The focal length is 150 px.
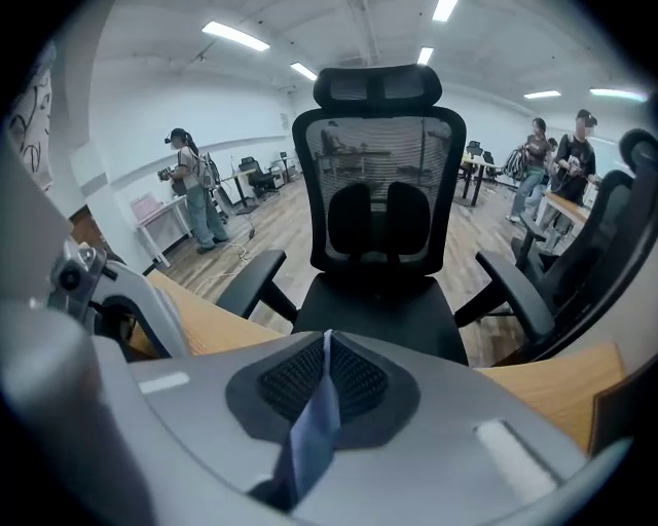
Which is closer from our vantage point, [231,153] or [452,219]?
[452,219]

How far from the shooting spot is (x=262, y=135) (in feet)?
12.123

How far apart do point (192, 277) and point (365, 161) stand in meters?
2.162

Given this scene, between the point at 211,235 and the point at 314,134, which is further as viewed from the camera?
the point at 211,235

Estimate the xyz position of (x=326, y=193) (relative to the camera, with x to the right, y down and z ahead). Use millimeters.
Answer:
(-9, -201, 473)

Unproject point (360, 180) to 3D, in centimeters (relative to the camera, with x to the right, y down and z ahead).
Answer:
(9.4, -23.2, 43.7)

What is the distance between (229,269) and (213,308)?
171.4 cm

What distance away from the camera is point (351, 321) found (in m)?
0.434

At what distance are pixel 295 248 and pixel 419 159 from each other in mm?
1488

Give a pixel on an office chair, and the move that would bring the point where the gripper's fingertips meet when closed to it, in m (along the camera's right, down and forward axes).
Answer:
(375,176), offset (0.145, -0.294, 0.317)

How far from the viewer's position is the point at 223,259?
174.7cm

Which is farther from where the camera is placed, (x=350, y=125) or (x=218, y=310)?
(x=350, y=125)

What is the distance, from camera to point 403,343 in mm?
354

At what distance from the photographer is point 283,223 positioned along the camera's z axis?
2282 millimetres

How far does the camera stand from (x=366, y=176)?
429 millimetres

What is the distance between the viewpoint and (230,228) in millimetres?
2497

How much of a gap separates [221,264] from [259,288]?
71.50 inches

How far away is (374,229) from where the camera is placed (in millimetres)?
495
